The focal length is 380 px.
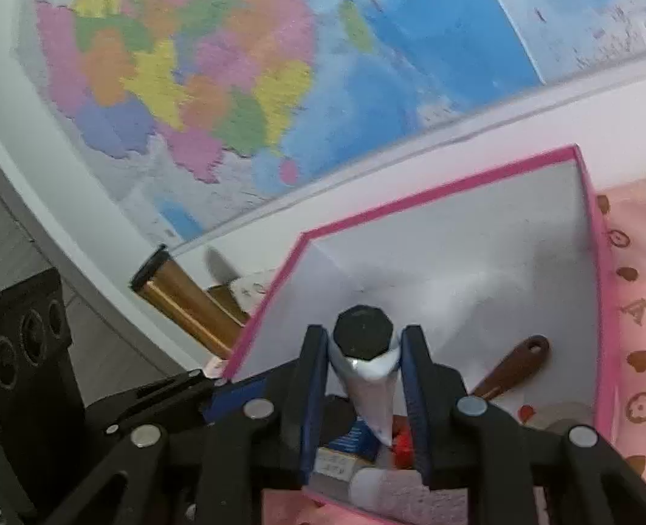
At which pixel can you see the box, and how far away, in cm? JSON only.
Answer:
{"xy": [600, 288], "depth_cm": 13.3}

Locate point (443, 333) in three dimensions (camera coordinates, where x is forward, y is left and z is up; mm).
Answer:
(317, -106, -64)

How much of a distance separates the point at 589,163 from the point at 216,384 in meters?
0.296

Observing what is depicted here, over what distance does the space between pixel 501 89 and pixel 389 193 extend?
156 mm

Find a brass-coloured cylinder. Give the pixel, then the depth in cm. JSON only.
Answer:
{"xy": [183, 300], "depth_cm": 52.7}

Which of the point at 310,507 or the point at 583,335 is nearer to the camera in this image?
the point at 583,335

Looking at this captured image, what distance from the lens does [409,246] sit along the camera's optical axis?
0.349 metres

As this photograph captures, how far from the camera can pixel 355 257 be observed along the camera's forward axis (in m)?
0.399

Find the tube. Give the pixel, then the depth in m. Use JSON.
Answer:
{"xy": [372, 379], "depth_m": 0.109}

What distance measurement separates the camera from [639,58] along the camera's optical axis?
0.152m

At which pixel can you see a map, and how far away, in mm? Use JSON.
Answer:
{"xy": [256, 45], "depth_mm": 295}

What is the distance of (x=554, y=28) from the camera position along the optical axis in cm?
17.4

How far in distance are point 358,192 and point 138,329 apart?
132.4cm

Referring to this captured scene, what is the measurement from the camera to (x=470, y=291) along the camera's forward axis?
1.073 feet

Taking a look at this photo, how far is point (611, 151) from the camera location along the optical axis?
21.2cm

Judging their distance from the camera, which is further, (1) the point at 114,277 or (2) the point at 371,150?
(1) the point at 114,277

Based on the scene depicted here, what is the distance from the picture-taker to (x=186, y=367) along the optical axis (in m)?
1.485

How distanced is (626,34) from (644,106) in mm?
56

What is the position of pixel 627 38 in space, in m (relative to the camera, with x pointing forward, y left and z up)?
(0.148, -0.194, 0.145)

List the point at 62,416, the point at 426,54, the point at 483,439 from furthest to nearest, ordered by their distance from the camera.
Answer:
the point at 426,54, the point at 62,416, the point at 483,439

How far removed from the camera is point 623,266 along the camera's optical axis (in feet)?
0.731
